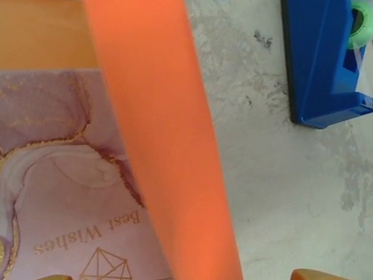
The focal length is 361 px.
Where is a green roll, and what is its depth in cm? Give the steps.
Location: (368, 24)
Endpoints: (362, 46), (366, 1)
Span in pixels = √((366 − 362)² + (46 − 1)²) = 45 px
Real span ≈ 4.5 cm
Distance from the camera = focal length × real span ÷ span in pixels = 361 × 4.5 ÷ 45 = 36.1 cm
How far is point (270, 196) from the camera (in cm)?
33.3
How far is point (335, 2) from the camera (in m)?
0.346
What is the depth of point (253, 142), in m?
0.325
